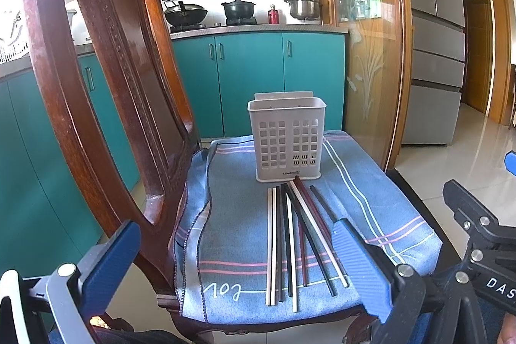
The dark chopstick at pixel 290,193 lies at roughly 423mm from the camera.
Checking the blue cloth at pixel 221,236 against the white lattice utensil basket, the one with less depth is the blue cloth.
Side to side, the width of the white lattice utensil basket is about 134mm.
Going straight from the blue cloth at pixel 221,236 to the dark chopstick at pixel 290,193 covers 156mm.
